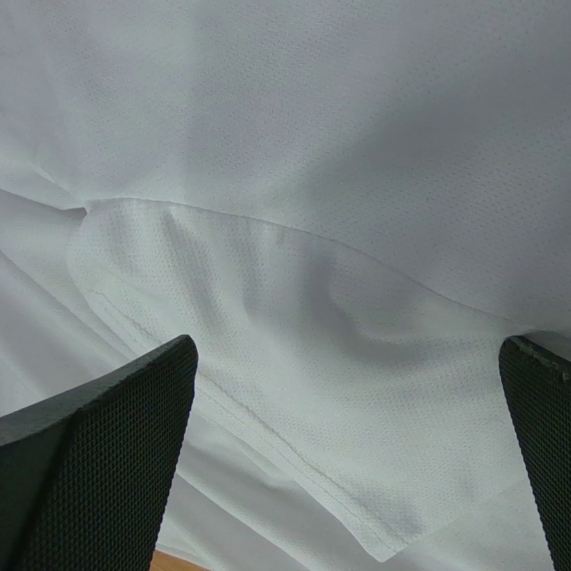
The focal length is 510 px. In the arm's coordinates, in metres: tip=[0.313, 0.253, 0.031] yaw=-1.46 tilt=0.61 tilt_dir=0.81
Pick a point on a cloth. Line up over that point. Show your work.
Cloth: pixel (351, 187)
Spot straight below the gripper: (367, 325)
Error right in the image ~ -0.005 m
Error up in the image ~ 0.043 m
Image right, in the arm's axes = (cos(yaw), sin(yaw)) = (cos(-1.46), sin(-1.46)) = (0.111, -0.994)
Image up, in the arm's axes = (-sin(yaw), cos(yaw)) = (0.994, 0.111)
Move = error right * image right + error up * image up = -0.005 * (0.111, -0.994) + 0.043 * (0.994, 0.111) = (0.042, 0.010) m
New position = tip + move = (0.313, 0.253) + (0.042, 0.010) = (0.355, 0.263) m
Length of the move = sqrt(0.042**2 + 0.010**2) = 0.043 m
Lined up before the move (within 0.02 m)? 0.043 >= 0.02, so no
